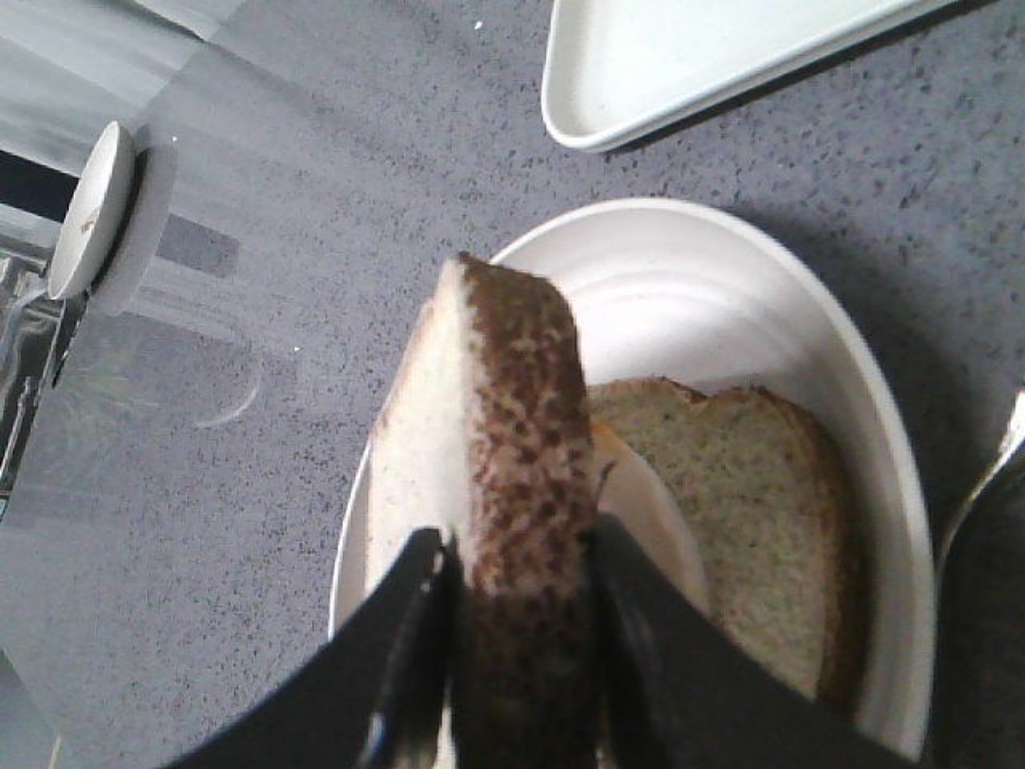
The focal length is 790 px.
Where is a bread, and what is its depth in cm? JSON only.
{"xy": [748, 465], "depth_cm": 15.8}
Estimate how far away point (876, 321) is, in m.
0.169
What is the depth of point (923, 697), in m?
0.119
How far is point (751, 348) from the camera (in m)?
0.181
